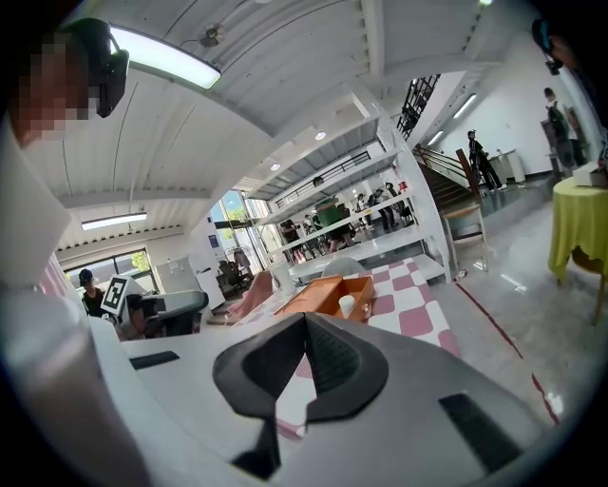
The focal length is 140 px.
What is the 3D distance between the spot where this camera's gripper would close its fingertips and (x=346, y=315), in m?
0.286

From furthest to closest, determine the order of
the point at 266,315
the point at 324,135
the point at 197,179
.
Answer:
the point at 324,135
the point at 197,179
the point at 266,315

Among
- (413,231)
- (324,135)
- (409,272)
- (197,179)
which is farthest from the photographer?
(324,135)

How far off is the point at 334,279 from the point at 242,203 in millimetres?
1796

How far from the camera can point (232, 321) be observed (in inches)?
103.02

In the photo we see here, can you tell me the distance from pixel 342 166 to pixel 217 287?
740.3cm

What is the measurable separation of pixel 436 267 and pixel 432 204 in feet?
2.240

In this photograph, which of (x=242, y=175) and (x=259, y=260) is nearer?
(x=242, y=175)

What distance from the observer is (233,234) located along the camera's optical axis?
18.581ft

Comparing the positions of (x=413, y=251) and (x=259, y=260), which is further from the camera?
(x=259, y=260)

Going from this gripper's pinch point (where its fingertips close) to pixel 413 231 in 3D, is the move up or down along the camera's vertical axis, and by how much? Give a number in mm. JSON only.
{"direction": "up", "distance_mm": 188}

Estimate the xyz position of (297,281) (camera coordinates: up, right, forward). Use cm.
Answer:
(-64.3, -11.6, 241.5)

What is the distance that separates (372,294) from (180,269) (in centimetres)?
440.9

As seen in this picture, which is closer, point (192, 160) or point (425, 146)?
point (192, 160)

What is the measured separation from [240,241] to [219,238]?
1.008 metres

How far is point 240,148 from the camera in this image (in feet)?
7.043

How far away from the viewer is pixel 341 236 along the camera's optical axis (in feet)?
11.174

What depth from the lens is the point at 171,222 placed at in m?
3.183

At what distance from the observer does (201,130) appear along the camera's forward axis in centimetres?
141.2

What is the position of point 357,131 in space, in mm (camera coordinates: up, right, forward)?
(1236, 587, 1304)

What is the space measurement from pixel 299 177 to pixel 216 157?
1.554 meters

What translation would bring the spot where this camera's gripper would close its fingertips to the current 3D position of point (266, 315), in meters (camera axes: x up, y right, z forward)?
(-0.282, -0.171, 0.514)

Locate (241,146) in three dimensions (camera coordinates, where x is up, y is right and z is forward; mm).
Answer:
(1683, -1083, 2091)

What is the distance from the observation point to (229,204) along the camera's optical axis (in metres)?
6.044

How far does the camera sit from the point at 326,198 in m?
2.076

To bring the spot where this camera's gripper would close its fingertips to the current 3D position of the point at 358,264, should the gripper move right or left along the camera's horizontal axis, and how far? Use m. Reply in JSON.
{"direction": "right", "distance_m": 0.339}

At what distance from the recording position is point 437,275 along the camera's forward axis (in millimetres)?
1169
